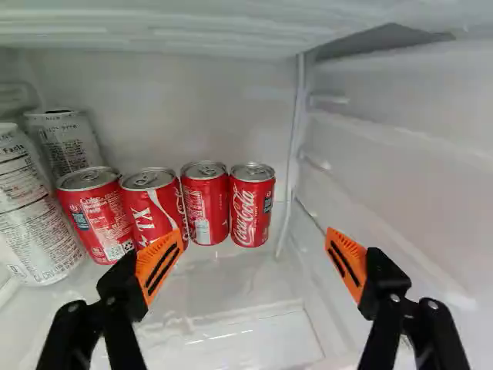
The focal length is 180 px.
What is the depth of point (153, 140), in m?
0.274
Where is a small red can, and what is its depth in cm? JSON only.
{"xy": [204, 177], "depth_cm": 20.5}
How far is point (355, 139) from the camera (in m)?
0.207
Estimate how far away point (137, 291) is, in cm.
11.3
